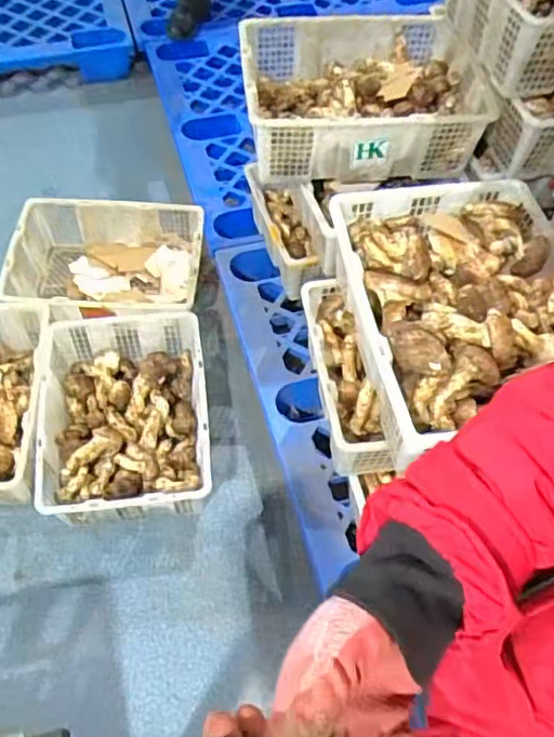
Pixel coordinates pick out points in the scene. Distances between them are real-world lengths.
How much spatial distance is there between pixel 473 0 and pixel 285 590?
1.210 meters

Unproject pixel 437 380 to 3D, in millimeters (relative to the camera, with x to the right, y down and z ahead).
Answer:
(223, 17, 882)

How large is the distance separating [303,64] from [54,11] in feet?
4.438

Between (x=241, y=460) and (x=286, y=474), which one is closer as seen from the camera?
(x=286, y=474)

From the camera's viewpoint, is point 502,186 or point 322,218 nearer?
point 502,186

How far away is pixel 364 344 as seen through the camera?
3.382ft

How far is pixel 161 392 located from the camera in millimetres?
1447

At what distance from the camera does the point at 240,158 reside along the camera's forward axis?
1.793m

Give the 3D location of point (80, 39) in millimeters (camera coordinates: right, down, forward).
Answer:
(-668, -1119, 2148)

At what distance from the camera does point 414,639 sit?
1.117 ft

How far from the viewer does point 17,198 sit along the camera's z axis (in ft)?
6.066

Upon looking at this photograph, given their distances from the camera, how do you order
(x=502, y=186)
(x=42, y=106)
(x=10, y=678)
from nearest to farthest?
(x=502, y=186) < (x=10, y=678) < (x=42, y=106)

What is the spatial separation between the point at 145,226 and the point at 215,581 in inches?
36.58

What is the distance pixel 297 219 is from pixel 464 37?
513 mm

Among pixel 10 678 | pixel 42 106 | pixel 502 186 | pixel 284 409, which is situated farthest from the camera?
pixel 42 106

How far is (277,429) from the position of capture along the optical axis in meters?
1.348

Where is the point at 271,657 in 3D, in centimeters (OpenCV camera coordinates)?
(-1.2, 56.7, 122.7)

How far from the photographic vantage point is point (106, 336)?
149.5 cm

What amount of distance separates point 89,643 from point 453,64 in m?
1.369

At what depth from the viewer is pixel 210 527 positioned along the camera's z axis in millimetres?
1346

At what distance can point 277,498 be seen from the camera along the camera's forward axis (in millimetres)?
1372

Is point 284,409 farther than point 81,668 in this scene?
Yes

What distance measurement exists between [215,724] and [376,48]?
1.400m
